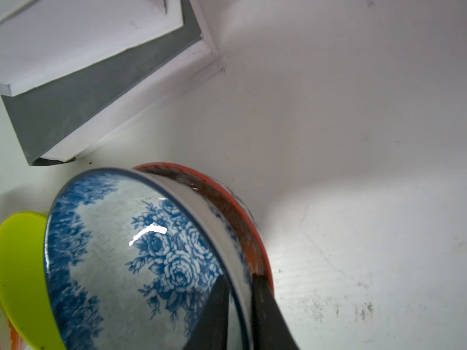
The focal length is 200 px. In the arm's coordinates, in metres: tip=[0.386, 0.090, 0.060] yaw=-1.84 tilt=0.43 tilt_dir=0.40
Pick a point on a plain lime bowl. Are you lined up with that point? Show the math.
Plain lime bowl: pixel (17, 257)
Where the gripper would land: (256, 236)
Error right in the image ≈ -0.191 m
Error up in the image ≈ -0.024 m
Image right, in the arm's axes = (cos(yaw), sin(yaw)) = (cos(-1.84), sin(-1.84)) = (-0.266, -0.964)
Image up, in the arm's axes = (-sin(yaw), cos(yaw)) = (0.964, -0.266)
Move = error right × image right + error up × image up = -0.191 × (-0.266, -0.964) + (-0.024) × (0.964, -0.266) = (0.028, 0.191) m
New position = tip + move = (0.386, 0.090) + (0.028, 0.191) = (0.414, 0.281) m
Length of the move = √(0.028² + 0.191²) = 0.193 m
Lined up (within 0.02 m)? 0.193 ≥ 0.02, so no
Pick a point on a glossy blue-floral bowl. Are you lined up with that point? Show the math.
Glossy blue-floral bowl: pixel (140, 244)
Where the gripper would land: (256, 236)
Error right in the image ≈ -0.065 m
Error up in the image ≈ 0.006 m, after correcting for the viewing angle (in raw pixels, the point is below the landing spot)
Image right, in the arm's axes = (cos(yaw), sin(yaw)) = (cos(-1.84), sin(-1.84)) = (-0.266, -0.964)
Image up, in the arm's axes = (-sin(yaw), cos(yaw)) = (0.964, -0.266)
Move = error right × image right + error up × image up = -0.065 × (-0.266, -0.964) + 0.006 × (0.964, -0.266) = (0.023, 0.061) m
New position = tip + move = (0.386, 0.090) + (0.023, 0.061) = (0.409, 0.151) m
Length of the move = √(0.023² + 0.061²) = 0.065 m
Lined up (within 0.02 m)? 0.065 ≥ 0.02, so no
